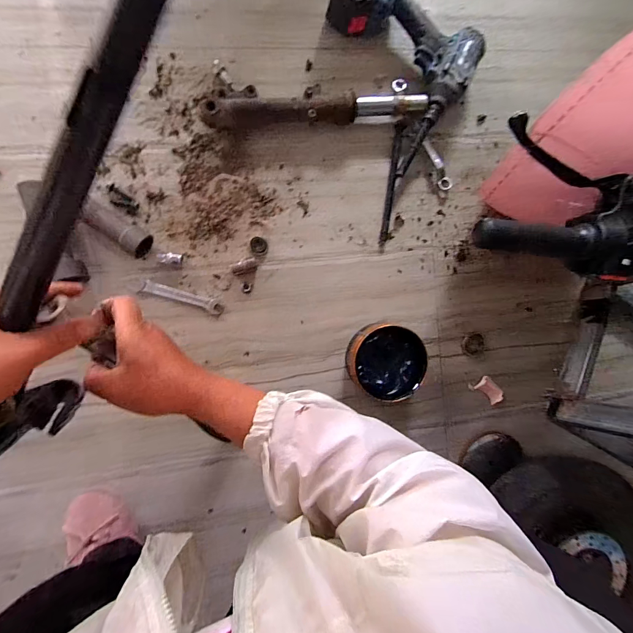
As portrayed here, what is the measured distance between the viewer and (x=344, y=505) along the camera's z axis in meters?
0.299

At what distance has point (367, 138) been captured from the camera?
0.572 metres

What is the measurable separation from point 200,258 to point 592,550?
804mm

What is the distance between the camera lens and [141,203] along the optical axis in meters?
0.532

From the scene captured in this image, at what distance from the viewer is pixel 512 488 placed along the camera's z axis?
25.19 inches

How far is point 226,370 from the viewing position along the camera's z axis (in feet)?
1.854

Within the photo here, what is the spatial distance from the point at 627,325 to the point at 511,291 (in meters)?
0.256

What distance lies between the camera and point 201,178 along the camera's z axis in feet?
1.789

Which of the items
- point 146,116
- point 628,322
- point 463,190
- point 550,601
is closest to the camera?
point 550,601

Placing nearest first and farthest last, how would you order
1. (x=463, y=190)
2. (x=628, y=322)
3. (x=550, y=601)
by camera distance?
1. (x=550, y=601)
2. (x=463, y=190)
3. (x=628, y=322)

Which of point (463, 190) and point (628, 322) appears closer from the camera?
point (463, 190)

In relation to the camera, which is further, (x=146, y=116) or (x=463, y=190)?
(x=463, y=190)

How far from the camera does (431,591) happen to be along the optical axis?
0.666 feet

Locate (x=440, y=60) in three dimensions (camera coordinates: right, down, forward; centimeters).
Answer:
(19.5, -40.4, 54.4)

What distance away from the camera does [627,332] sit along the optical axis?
69.0 centimetres

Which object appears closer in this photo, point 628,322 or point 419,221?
point 419,221

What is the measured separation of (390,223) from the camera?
1.945 ft

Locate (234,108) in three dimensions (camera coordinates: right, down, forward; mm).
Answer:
(-123, -315, 521)

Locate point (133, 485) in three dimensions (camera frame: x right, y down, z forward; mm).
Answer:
(-301, 277, 567)

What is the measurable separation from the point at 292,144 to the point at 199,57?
0.692ft

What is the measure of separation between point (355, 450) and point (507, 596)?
139 millimetres

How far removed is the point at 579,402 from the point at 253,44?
2.585ft

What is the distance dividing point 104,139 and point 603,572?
2.880 ft
